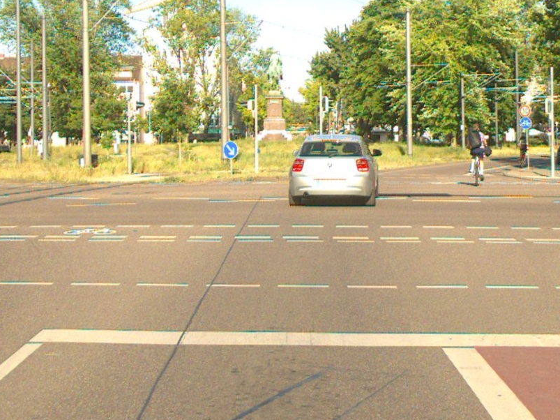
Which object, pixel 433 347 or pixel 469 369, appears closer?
pixel 469 369

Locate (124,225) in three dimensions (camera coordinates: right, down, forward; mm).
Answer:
(-2450, 232, 17925)

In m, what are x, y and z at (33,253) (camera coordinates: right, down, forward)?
(-3.08, 0.51, 14.27)

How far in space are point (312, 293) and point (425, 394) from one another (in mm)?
4067

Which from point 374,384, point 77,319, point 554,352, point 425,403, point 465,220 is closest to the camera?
point 425,403

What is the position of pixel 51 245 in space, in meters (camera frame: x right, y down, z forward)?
(-3.04, 0.44, 15.16)

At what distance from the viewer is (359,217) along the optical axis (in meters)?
19.4

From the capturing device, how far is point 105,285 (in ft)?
37.4

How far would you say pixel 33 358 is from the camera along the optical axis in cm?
766

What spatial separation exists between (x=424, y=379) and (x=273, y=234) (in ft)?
31.2

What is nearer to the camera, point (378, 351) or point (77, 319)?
point (378, 351)

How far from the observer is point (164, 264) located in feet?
42.3

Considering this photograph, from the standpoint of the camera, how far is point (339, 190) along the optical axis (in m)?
21.8

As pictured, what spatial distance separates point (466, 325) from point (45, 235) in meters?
8.81

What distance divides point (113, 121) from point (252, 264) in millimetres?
55340

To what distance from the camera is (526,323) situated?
9.10 m

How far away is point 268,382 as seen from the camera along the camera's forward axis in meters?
7.02

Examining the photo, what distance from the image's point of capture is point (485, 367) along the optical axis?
745 centimetres

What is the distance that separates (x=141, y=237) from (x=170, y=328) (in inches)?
288

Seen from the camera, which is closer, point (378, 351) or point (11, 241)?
point (378, 351)

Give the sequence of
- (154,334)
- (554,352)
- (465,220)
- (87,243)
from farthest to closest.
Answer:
1. (465,220)
2. (87,243)
3. (154,334)
4. (554,352)

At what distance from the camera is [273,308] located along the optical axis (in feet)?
32.3

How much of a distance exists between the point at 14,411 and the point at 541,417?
2.92 m
